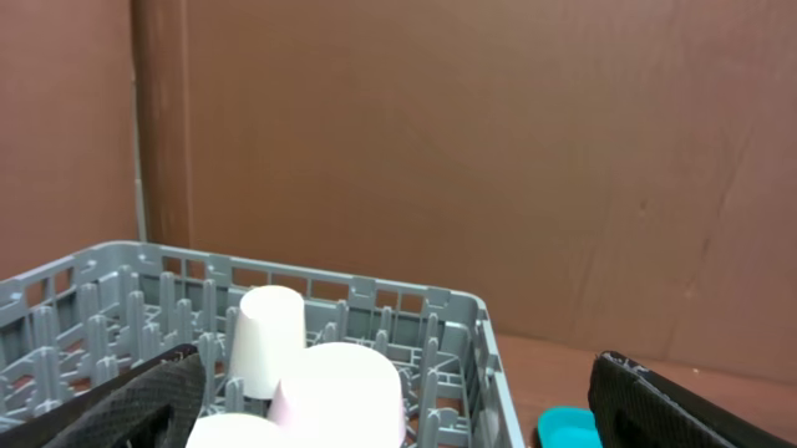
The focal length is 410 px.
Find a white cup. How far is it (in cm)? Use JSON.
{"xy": [269, 342], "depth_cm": 35.6}
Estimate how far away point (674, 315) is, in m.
0.590
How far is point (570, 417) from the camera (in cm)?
44.4
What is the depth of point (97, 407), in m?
0.064
